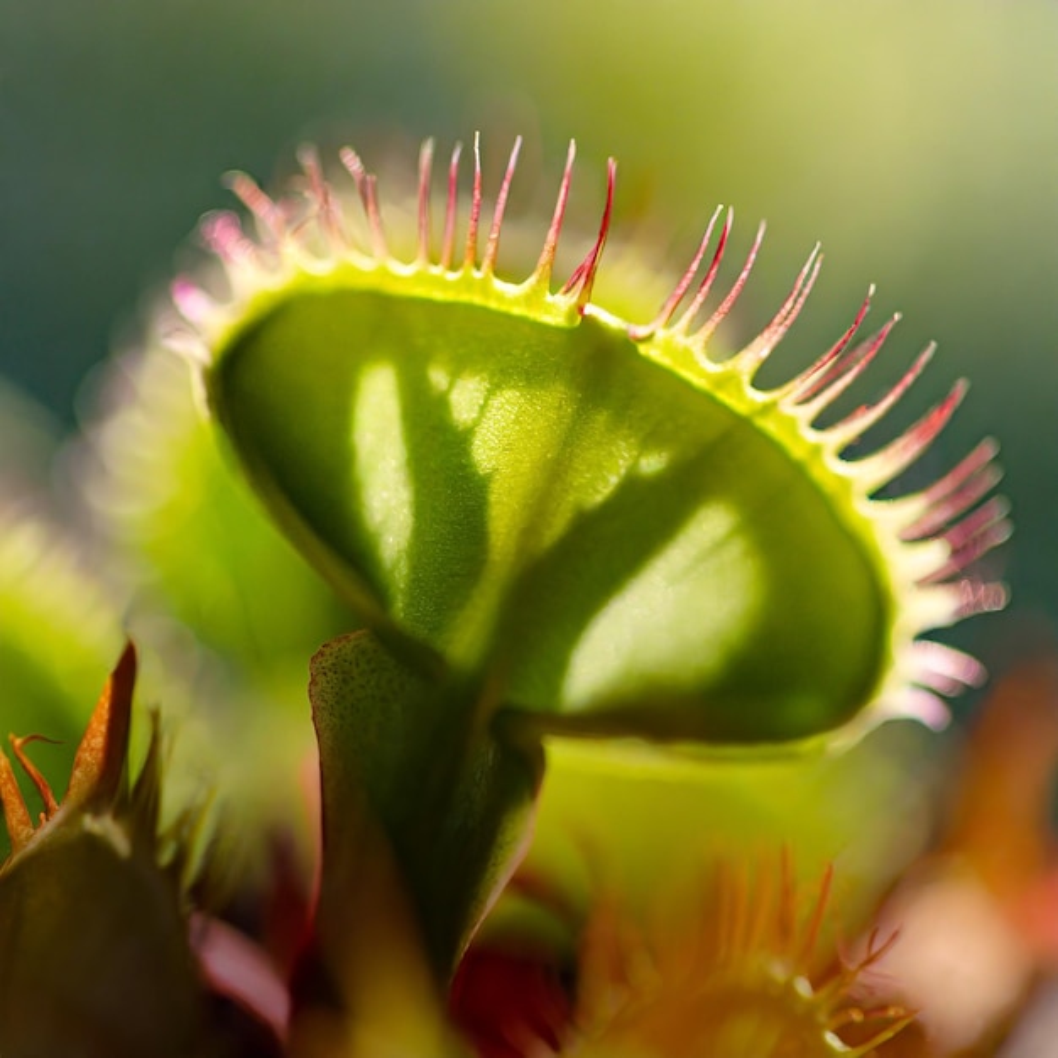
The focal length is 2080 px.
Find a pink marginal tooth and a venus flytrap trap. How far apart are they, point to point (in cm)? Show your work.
Pink marginal tooth: at (595, 250), depth: about 6.0 cm
Venus flytrap trap: at (556, 521), depth: about 6.5 cm
Offset in the image plane: about 0.8 cm
Depth offset = 6.5 - 6.0 = 0.5 cm
Total distance = sqrt(offset in the image plane^2 + depth offset^2) = sqrt(0.8^2 + 0.5^2) = 0.9 cm
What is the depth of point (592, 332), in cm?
6.1
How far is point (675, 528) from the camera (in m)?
0.065
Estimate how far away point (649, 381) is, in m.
0.062
